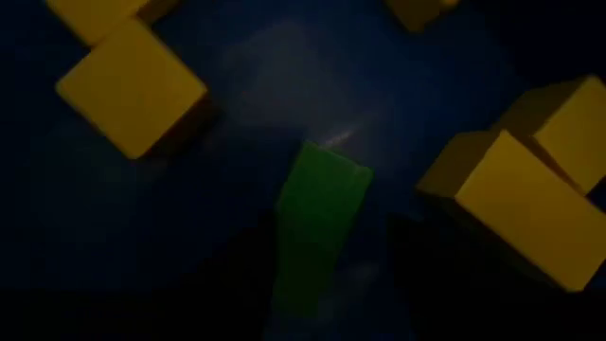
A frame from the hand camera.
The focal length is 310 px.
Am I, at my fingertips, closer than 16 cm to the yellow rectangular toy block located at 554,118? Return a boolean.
True

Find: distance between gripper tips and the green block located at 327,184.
1.6 cm.

